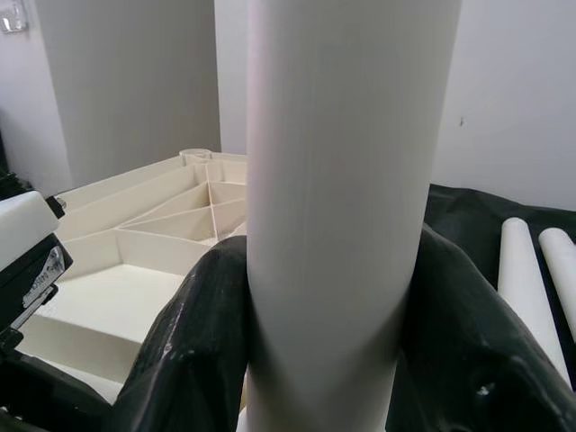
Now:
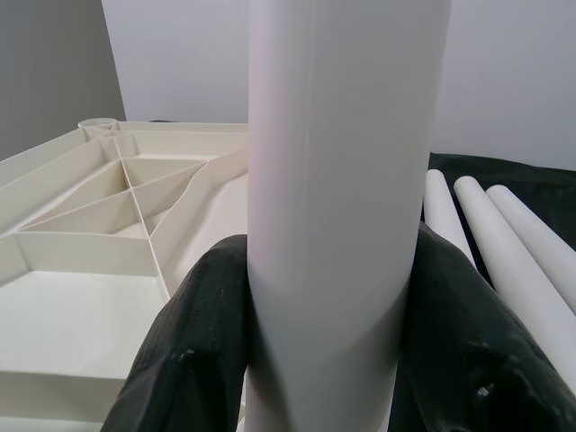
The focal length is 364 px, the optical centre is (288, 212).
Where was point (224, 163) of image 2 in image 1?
hidden
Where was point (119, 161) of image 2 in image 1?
[206, 183]
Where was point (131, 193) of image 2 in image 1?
[211, 209]
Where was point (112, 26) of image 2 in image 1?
[219, 73]
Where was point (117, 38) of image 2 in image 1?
[222, 83]
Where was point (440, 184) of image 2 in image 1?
[520, 234]
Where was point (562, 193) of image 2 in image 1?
out of view
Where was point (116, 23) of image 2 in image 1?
[223, 71]
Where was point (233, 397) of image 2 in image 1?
on the gripper
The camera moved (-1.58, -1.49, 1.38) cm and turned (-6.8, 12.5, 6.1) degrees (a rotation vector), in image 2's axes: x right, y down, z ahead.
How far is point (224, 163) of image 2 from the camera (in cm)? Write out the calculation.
In image 1: hidden, so can't triangulate
Depth ≈ 40.9 cm
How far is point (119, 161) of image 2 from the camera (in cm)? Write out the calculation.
In image 1: (206, 183)
Lens distortion: small
Without the rotation = (206, 183) rotated by (6.8, -12.5, -6.1) degrees = (109, 149)
Parallax in y = 149 − 161 = -12 px
Pixels from centre = 149 − 212 = -63 px
Depth = (focal length × move down − pixels from centre × move ahead) ÷ parallax = (364 × (-1.49) − (-63) × 1.38) ÷ (-12) = (-542.36 − (-86.94)) ÷ (-12) = -455.42 ÷ (-12) = 38.0 cm
